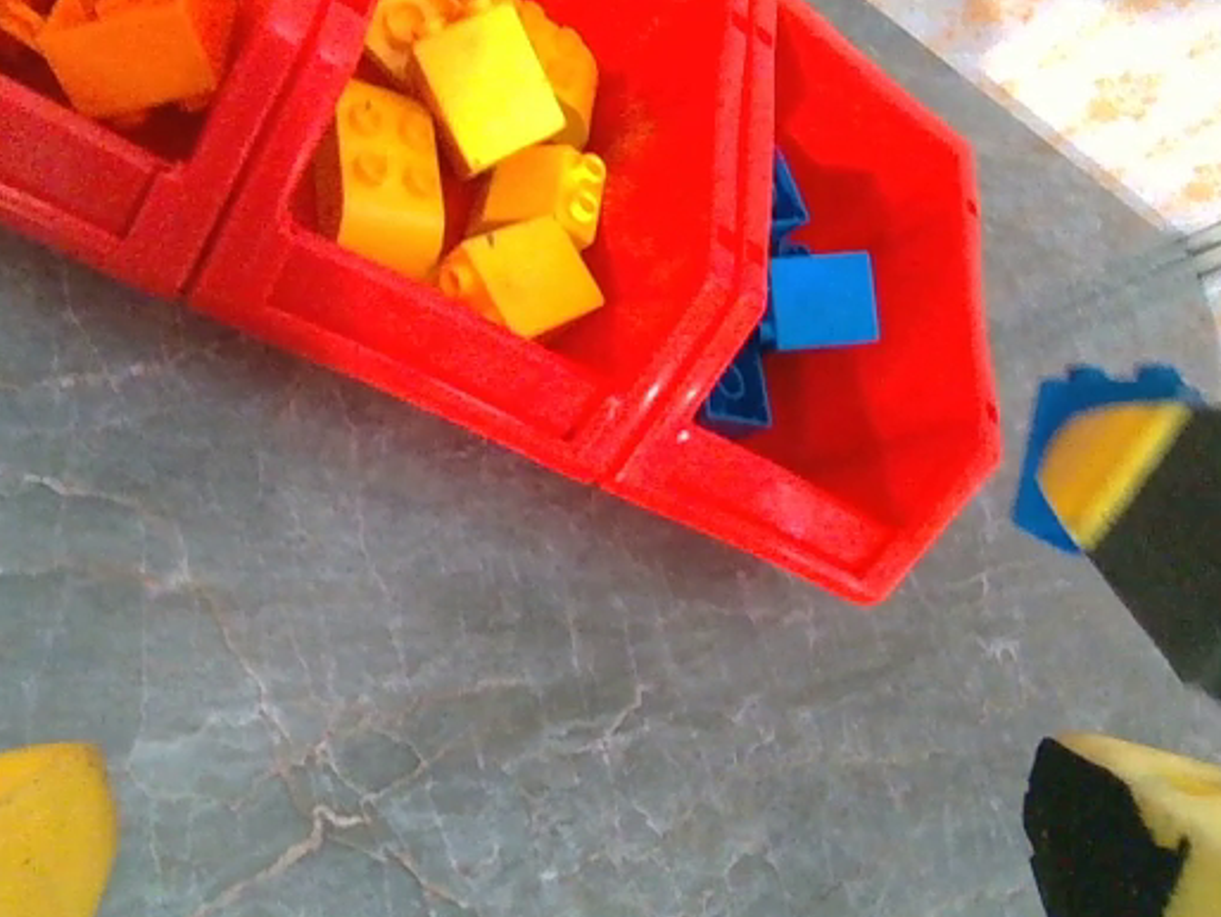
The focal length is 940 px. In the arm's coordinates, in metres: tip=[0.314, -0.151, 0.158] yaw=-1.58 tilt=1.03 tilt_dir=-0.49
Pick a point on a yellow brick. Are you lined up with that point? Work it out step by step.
Yellow brick: pixel (519, 274)
Going straight down, the gripper lands at: (161, 821)
Gap right in the picture ≈ 0.065 m
Gap up in the picture ≈ 0.145 m
Picture right, in the arm's axes = (cos(yaw), sin(yaw)) = (cos(-1.58), sin(-1.58)) = (-0.009, -1.000)
Picture up, in the arm's axes = (-sin(yaw), cos(yaw)) = (1.000, -0.009)
Move = gap right × picture right + gap up × picture up = 0.065 × (-0.009, -1.000) + 0.145 × (1.000, -0.009) = (0.144, -0.066) m
Target = tip + move = (0.314, -0.151) + (0.144, -0.066) = (0.458, -0.217) m
Length of the move = √(0.144² + (-0.066)²) = 0.158 m
Lined up (within 0.02 m)? 0.158 ≥ 0.02, so no
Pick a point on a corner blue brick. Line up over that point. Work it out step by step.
Corner blue brick: pixel (825, 307)
Going straight down, the gripper lands at: (161, 821)
Gap right in the picture ≈ 0.181 m
Gap up in the picture ≈ 0.167 m
Picture right, in the arm's axes = (cos(yaw), sin(yaw)) = (cos(-1.58), sin(-1.58)) = (-0.009, -1.000)
Picture up, in the arm's axes = (-sin(yaw), cos(yaw)) = (1.000, -0.009)
Move = gap right × picture right + gap up × picture up = 0.181 × (-0.009, -1.000) + 0.167 × (1.000, -0.009) = (0.165, -0.183) m
Target = tip + move = (0.314, -0.151) + (0.165, -0.183) = (0.479, -0.334) m
Length of the move = √(0.165² + (-0.183)²) = 0.246 m
Lined up before moving (within 0.02 m)? 0.246 ≥ 0.02, so no
